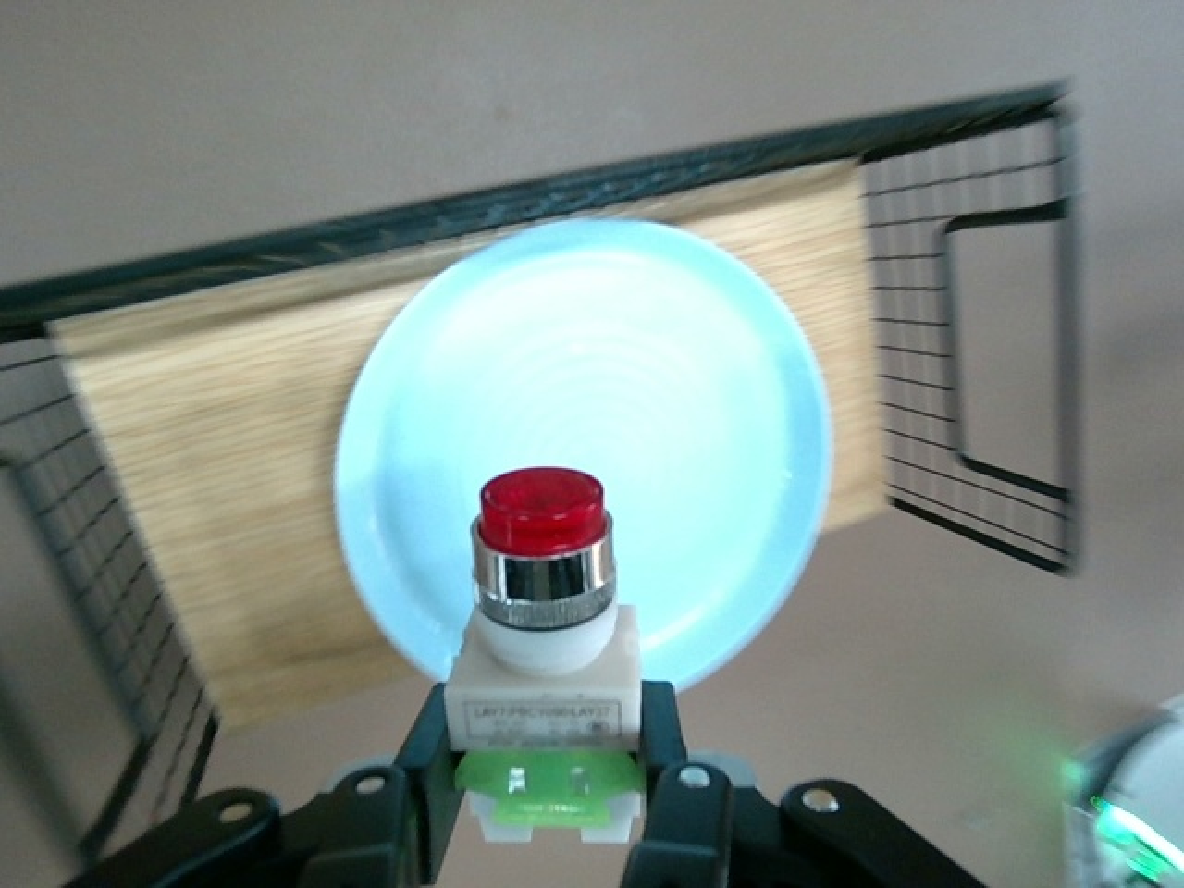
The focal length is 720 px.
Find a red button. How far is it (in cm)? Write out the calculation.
Pixel: (541, 513)
Endpoints: (481, 511), (604, 511)
Apparent size = 604 - 481 = 123 px
True size ≈ 2.4 cm
Depth = focal length × true size / apparent size = 720 × 2.4 / 123 = 14.0 cm
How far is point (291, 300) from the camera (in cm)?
23.3
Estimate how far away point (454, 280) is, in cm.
24.0
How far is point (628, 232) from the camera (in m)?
0.253
